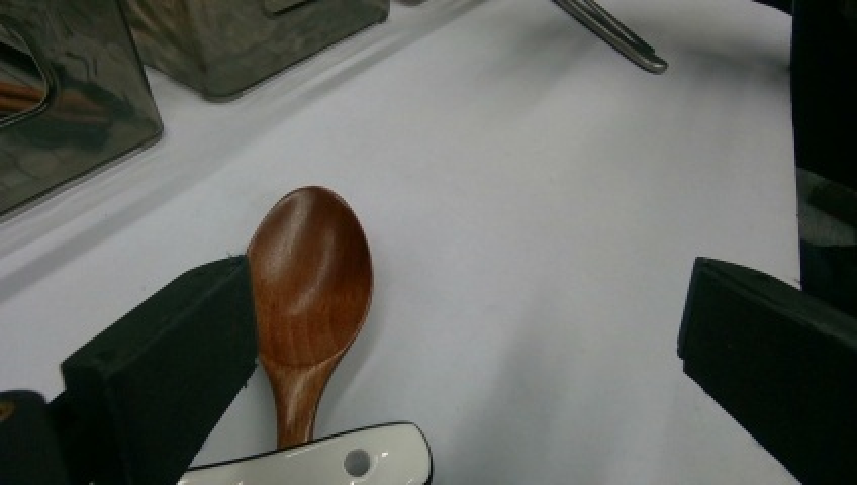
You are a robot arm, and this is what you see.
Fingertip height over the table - 4 cm
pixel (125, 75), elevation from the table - 3 cm
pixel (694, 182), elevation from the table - 0 cm
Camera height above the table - 13 cm
